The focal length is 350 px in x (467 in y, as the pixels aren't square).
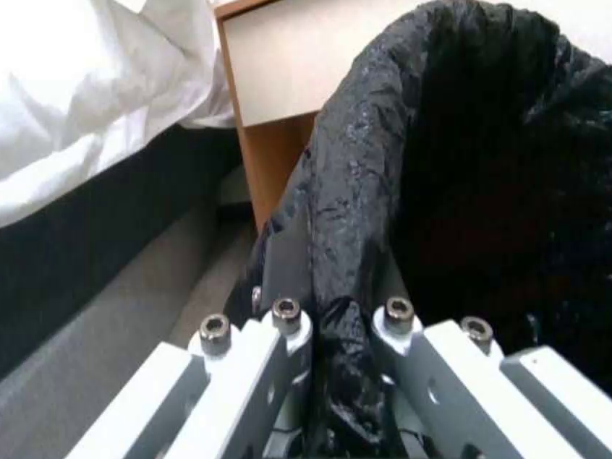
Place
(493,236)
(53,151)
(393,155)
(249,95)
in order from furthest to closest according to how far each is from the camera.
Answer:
1. (249,95)
2. (53,151)
3. (493,236)
4. (393,155)

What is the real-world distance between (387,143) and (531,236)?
145 millimetres

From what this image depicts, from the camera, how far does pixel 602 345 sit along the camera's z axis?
0.203 m

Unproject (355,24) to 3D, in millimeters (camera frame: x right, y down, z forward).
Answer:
(76, -238, 542)

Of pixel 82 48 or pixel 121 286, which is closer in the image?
pixel 82 48

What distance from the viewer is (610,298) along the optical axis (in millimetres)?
201

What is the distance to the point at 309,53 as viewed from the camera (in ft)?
1.894

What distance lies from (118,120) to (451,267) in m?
0.409

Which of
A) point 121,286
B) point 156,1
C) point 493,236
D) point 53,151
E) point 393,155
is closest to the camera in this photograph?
point 393,155

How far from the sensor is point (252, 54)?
60.8cm

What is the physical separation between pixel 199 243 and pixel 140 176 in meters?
0.339

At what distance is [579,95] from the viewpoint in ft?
0.580

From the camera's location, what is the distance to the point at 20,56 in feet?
1.065

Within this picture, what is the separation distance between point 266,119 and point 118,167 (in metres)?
0.263

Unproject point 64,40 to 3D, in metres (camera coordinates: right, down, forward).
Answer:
(-0.258, -0.152, 0.363)

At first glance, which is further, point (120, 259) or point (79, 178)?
point (120, 259)

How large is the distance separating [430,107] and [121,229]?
469 mm

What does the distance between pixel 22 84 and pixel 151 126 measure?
169mm

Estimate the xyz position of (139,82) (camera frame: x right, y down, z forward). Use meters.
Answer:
(-0.220, -0.147, 0.455)

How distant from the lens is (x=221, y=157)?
0.766 m

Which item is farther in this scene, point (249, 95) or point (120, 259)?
point (249, 95)

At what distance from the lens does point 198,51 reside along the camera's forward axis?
1.700 ft

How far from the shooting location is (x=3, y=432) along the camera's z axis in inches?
13.69
